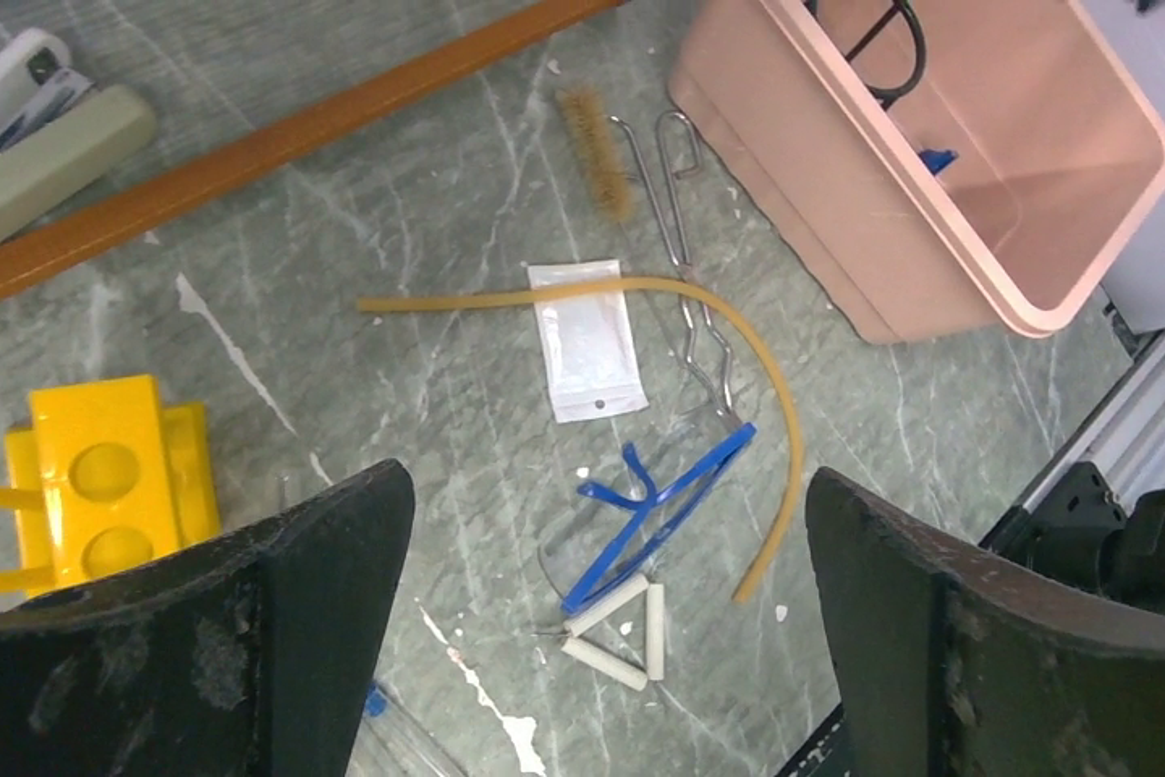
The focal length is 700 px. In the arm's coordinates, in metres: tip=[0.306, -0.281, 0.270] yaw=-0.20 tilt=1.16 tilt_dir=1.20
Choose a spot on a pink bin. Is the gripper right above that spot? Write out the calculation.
Pink bin: pixel (978, 246)
Where the gripper would land: (454, 526)
Error right in the picture ≈ 0.243 m
Error up in the picture ≈ 0.147 m
Picture right, in the arm's axes = (cos(yaw), sin(yaw)) = (cos(-0.20), sin(-0.20)) = (0.980, -0.199)
Picture up, in the arm's axes = (-sin(yaw), cos(yaw)) = (0.199, 0.980)
Move = error right × picture right + error up × picture up = 0.243 × (0.980, -0.199) + 0.147 × (0.199, 0.980) = (0.267, 0.096) m
Goal = tip + move = (0.306, -0.281) + (0.267, 0.096) = (0.573, -0.185) m
Distance to move = √(0.267² + 0.096²) = 0.284 m
Lined up (within 0.02 m)? 0.284 ≥ 0.02, so no
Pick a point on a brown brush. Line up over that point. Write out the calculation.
Brown brush: pixel (583, 106)
Where the gripper would land: (454, 526)
Error right in the picture ≈ 0.058 m
Error up in the picture ≈ 0.264 m
Picture right, in the arm's axes = (cos(yaw), sin(yaw)) = (cos(-0.20), sin(-0.20)) = (0.980, -0.199)
Picture up, in the arm's axes = (-sin(yaw), cos(yaw)) = (0.199, 0.980)
Move = error right × picture right + error up × picture up = 0.058 × (0.980, -0.199) + 0.264 × (0.199, 0.980) = (0.109, 0.247) m
Goal = tip + move = (0.306, -0.281) + (0.109, 0.247) = (0.415, -0.034) m
Distance to move = √(0.109² + 0.247²) = 0.270 m
Lined up to begin with (within 0.02 m)? 0.270 ≥ 0.02, so no
